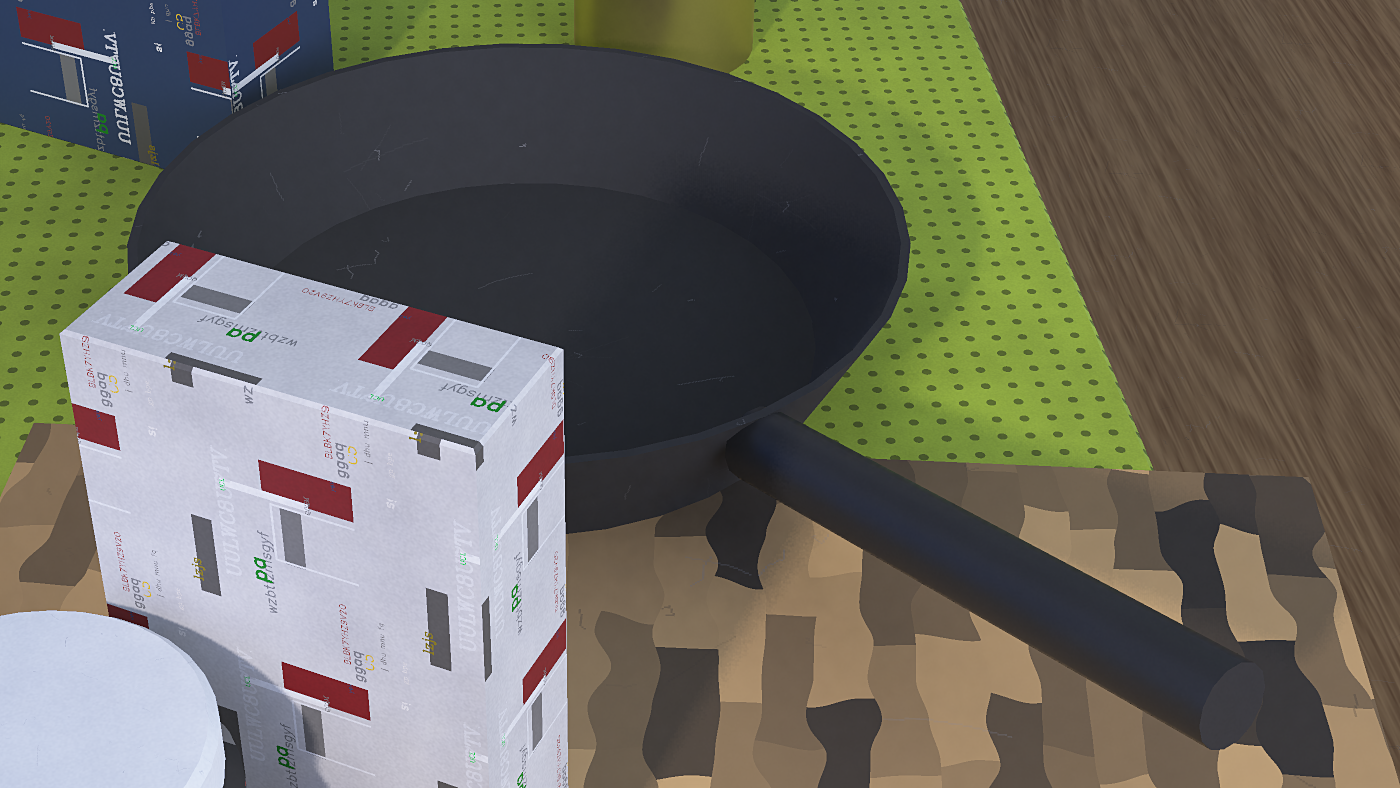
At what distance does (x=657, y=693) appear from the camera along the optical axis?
1.942 feet

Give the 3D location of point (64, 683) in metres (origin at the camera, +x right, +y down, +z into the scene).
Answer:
(-0.127, 0.058, 0.446)

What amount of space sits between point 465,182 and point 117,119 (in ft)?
0.417

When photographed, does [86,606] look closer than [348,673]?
No

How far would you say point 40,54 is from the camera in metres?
0.794

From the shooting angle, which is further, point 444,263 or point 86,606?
point 444,263

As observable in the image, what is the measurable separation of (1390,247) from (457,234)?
1498mm

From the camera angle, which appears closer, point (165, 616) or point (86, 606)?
point (165, 616)

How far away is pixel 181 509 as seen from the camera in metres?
0.448

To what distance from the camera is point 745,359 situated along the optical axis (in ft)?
2.323

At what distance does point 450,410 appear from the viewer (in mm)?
415

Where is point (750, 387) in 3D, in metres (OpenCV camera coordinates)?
(0.016, -0.002, 0.696)

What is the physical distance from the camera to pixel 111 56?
77.9 cm

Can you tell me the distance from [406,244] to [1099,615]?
0.321 m

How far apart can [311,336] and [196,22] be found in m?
0.353

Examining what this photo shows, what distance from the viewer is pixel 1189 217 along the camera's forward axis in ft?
6.904

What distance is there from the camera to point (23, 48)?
79.6 centimetres
